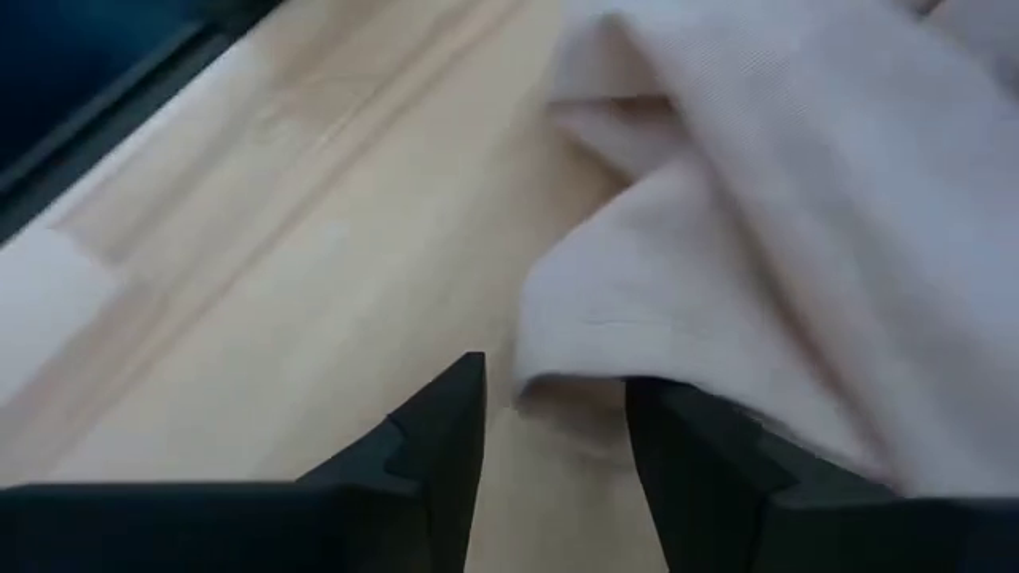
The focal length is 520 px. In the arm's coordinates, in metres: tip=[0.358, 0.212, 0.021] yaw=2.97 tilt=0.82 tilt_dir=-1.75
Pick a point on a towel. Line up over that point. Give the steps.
Towel: pixel (790, 276)
Spot straight below the gripper: (560, 375)
Error right in the picture ≈ 0.047 m
Error up in the picture ≈ 0.017 m
Picture right, in the arm's axes = (cos(yaw), sin(yaw)) = (cos(2.97), sin(2.97)) = (-0.985, 0.171)
Picture up, in the arm's axes = (-sin(yaw), cos(yaw)) = (-0.171, -0.985)
Move = error right × picture right + error up × picture up = 0.047 × (-0.985, 0.171) + 0.017 × (-0.171, -0.985) = (-0.049, -0.009) m
New position = tip + move = (0.358, 0.212) + (-0.049, -0.009) = (0.309, 0.203) m
Length of the move = √((-0.049)² + (-0.009)²) = 0.050 m
Already lined up (within 0.02 m)? 0.050 ≥ 0.02, so no
